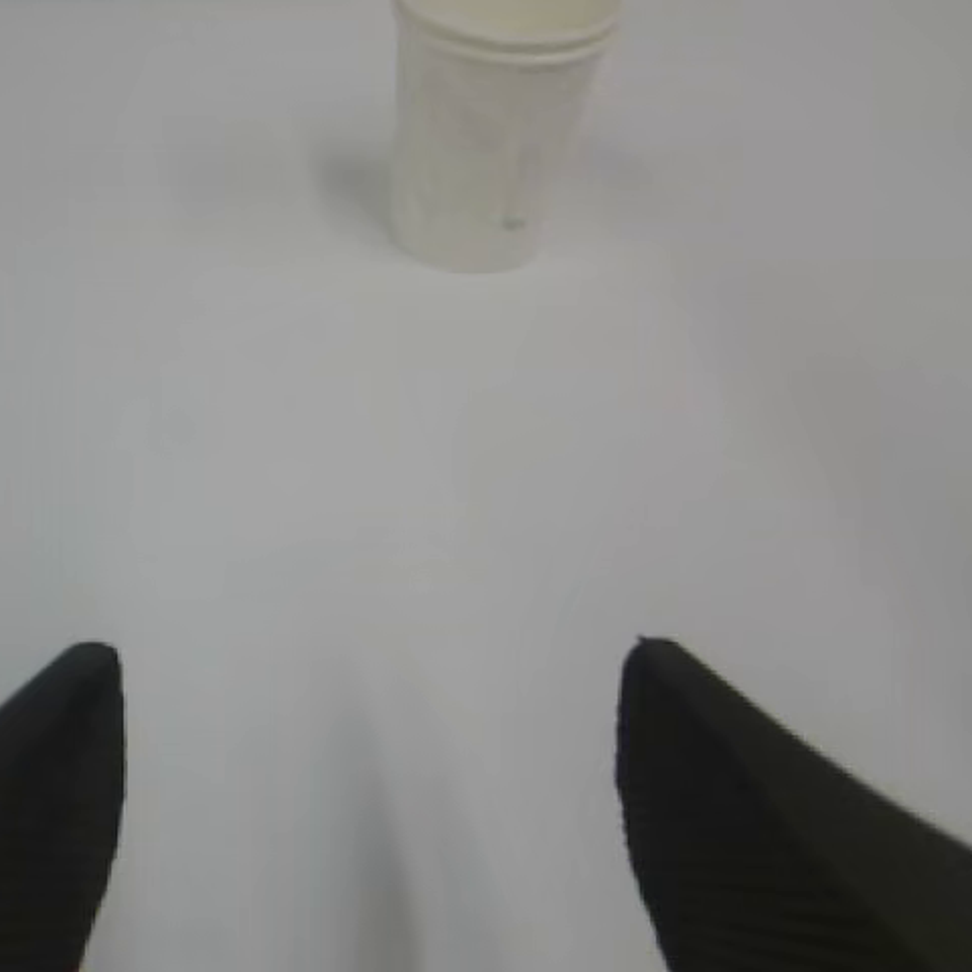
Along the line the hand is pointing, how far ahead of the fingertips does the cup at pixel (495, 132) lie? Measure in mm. About 221 mm.
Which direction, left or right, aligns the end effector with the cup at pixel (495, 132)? Right.
